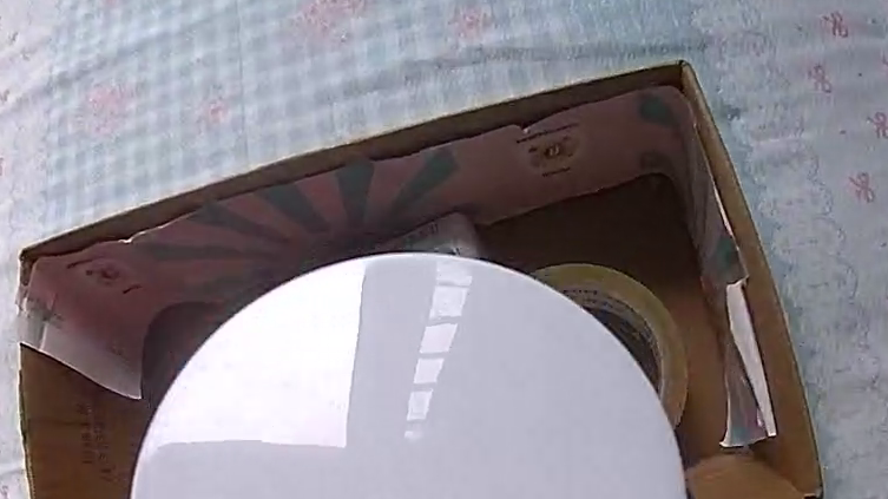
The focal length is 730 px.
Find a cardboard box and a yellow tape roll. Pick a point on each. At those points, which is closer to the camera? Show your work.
Cardboard box: at (645, 221), depth ≈ 33.2 cm
Yellow tape roll: at (619, 300), depth ≈ 29.6 cm
Comparison: 29.6 < 33.2
Closer: yellow tape roll
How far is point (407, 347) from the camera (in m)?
0.082
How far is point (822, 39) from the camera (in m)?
0.325
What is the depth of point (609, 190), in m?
0.339
